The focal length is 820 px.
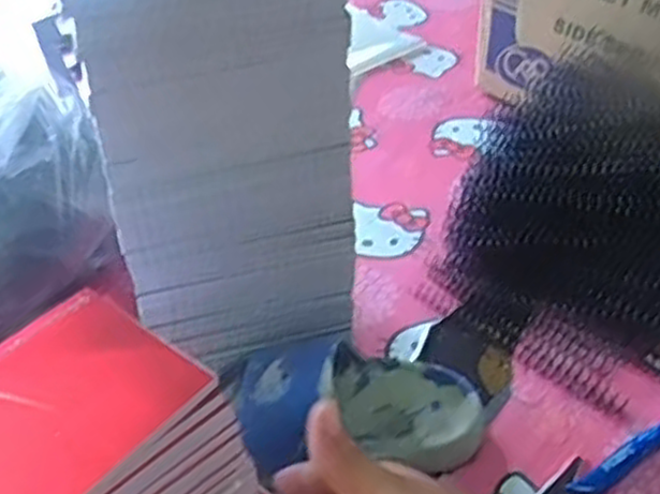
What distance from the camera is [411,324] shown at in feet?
1.895

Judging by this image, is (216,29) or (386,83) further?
(386,83)

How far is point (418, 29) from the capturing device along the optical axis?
3.206 ft

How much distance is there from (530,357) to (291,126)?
232 mm

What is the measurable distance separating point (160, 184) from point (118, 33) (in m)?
0.086

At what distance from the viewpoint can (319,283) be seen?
19.71 inches

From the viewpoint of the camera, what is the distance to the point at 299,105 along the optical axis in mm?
430

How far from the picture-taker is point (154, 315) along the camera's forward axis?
0.485 meters

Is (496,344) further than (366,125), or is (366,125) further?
(366,125)

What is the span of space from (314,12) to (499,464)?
28.1 centimetres

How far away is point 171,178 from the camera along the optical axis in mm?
433

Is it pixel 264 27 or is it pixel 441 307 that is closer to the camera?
pixel 264 27

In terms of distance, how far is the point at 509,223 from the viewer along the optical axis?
0.579 metres

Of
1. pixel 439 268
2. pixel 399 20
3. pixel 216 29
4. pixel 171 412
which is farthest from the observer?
pixel 399 20

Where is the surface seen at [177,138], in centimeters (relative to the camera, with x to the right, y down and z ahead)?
(-7.8, -5.6, 42.2)

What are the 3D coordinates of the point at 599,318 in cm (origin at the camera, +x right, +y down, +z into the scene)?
(17.9, 4.8, 54.2)

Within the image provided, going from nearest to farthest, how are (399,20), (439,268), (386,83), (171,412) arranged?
(171,412) < (439,268) < (386,83) < (399,20)

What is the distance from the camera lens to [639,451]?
470 millimetres

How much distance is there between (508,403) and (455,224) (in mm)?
141

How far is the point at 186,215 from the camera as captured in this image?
0.450 m

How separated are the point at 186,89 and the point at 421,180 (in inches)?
13.33

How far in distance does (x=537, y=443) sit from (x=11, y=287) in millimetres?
341

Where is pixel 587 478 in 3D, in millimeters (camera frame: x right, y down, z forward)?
(148, 133, 470)
